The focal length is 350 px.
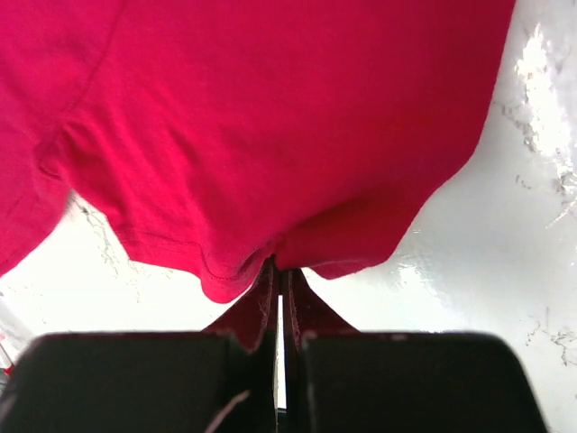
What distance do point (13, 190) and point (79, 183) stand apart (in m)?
0.095

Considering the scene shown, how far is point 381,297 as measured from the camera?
0.149 metres

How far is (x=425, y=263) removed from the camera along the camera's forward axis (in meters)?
0.131

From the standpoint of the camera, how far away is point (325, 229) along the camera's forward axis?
0.132 meters

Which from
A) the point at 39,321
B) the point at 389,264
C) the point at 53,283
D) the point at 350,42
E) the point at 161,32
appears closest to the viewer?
the point at 350,42

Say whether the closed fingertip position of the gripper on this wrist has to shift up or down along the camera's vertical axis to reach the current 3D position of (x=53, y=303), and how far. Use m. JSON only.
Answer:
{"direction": "down", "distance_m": 0.056}

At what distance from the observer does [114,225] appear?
0.180m

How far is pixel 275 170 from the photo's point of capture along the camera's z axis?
129mm

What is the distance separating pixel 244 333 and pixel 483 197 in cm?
8.3

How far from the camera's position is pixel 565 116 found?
8.8cm

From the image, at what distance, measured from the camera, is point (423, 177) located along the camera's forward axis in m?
0.111

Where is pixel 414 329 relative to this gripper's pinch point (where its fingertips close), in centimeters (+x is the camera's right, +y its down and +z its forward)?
(5.7, 2.8, 0.3)

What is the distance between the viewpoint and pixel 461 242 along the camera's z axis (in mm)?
120

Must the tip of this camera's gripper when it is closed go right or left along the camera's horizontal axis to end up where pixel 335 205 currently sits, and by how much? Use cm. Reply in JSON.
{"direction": "right", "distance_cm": 1.9}

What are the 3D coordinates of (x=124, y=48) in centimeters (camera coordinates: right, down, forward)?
(-5.8, -6.1, 12.5)

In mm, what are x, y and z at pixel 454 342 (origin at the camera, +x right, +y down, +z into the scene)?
(16, 12, 33)

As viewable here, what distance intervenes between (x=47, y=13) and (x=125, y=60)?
1.44 inches

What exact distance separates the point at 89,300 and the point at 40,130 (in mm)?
158

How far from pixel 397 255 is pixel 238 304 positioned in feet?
0.221

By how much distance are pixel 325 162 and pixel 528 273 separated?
7.7 cm

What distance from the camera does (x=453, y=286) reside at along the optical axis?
0.131m

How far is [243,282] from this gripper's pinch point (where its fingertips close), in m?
0.023

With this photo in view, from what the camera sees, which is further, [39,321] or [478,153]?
[39,321]

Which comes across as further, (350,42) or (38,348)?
(350,42)

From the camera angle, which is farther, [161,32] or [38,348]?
[161,32]

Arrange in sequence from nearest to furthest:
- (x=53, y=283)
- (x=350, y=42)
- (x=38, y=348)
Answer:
(x=38, y=348) → (x=350, y=42) → (x=53, y=283)

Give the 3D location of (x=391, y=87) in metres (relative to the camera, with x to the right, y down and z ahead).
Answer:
(0.030, -0.037, 0.099)
